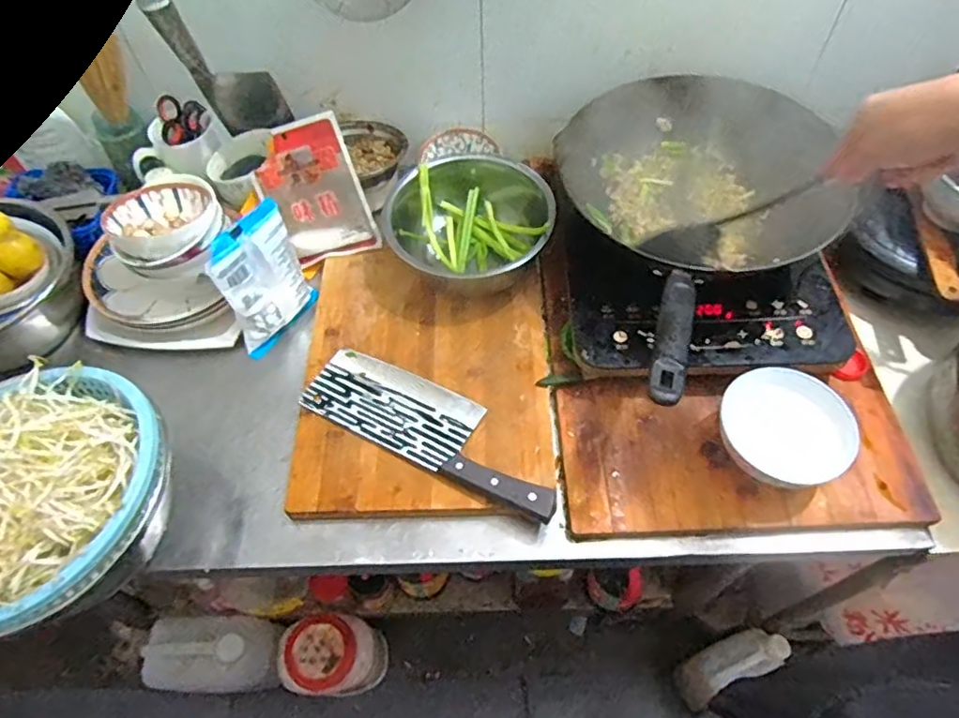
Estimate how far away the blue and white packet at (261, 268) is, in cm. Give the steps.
Edge pixels: (222, 230), (278, 339)
Actual size ≈ 14.5 cm
Size in the image = √((278 − 222)² + (339 − 230)²) = 123 px
Focal length ≈ 610 px
Distance = focal length × actual size / size in the image = 610 × 14.5 / 123 = 71.9 cm
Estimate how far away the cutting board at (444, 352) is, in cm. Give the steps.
Edge pixels: (294, 432), (555, 432)
Actual size ≈ 30.1 cm
Size in the image = 555 − 294 = 261 px
Distance = focal length × actual size / size in the image = 610 × 30.1 / 261 = 70.3 cm
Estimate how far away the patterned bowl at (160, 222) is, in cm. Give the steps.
Edge pixels: (102, 216), (216, 216)
Actual size ≈ 13.1 cm
Size in the image = 216 − 102 = 114 px
Distance = focal length × actual size / size in the image = 610 × 13.1 / 114 = 70.1 cm
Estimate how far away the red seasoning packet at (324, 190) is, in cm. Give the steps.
Edge pixels: (287, 124), (337, 255)
Actual size ≈ 17.9 cm
Size in the image = √((337 − 287)² + (255 − 124)²) = 140 px
Distance = focal length × actual size / size in the image = 610 × 17.9 / 140 = 78.0 cm
